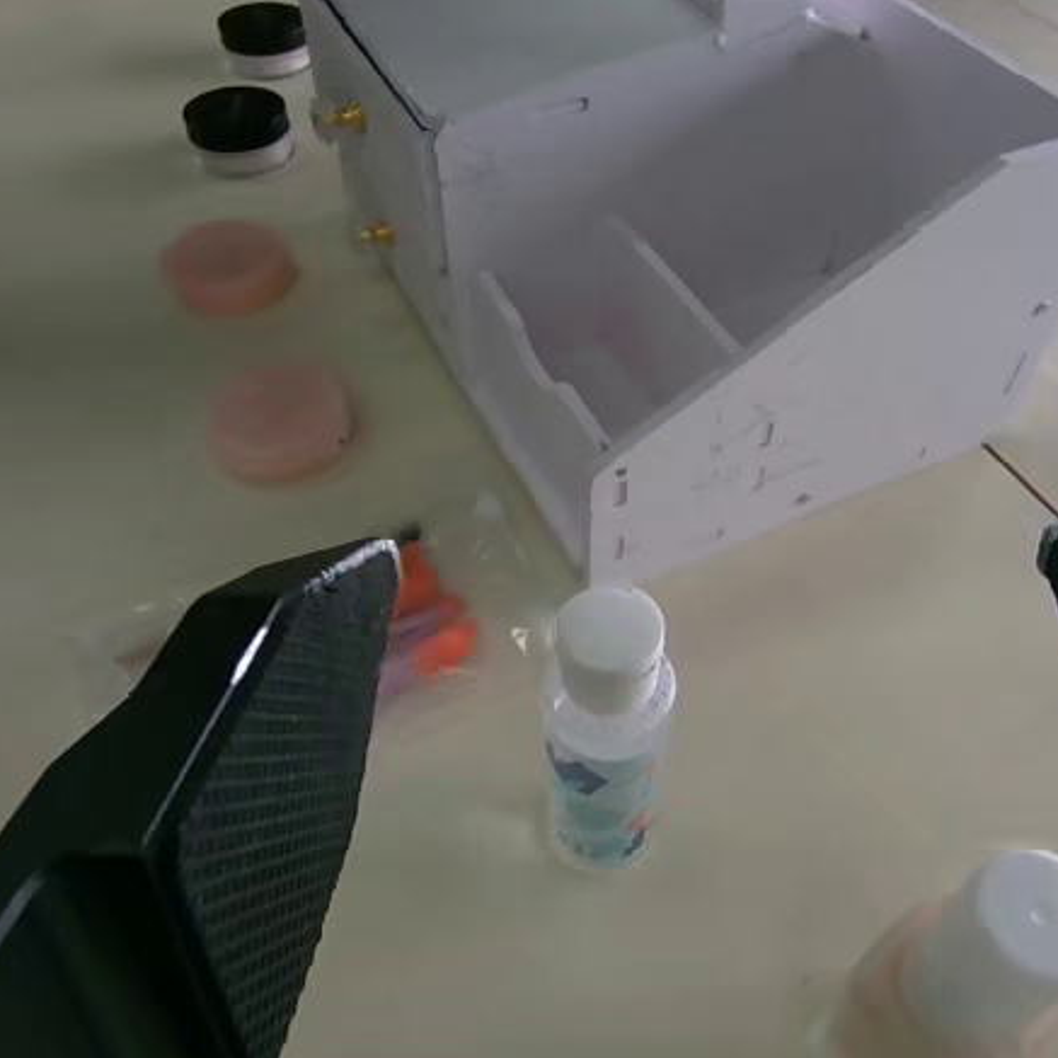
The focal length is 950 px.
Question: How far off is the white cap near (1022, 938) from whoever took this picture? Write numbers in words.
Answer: Six inches

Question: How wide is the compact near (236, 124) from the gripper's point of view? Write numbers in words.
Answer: Two inches

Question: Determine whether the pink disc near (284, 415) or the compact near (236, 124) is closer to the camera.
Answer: The pink disc

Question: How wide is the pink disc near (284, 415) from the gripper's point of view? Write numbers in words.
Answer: Two inches

